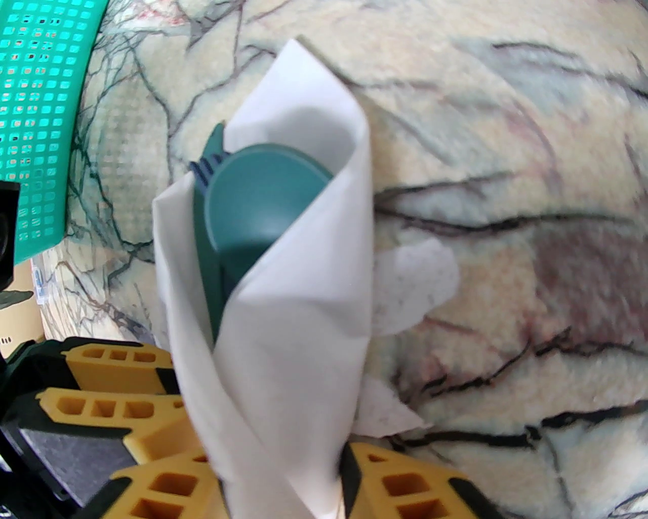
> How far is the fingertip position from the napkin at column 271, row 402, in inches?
0.9 in.
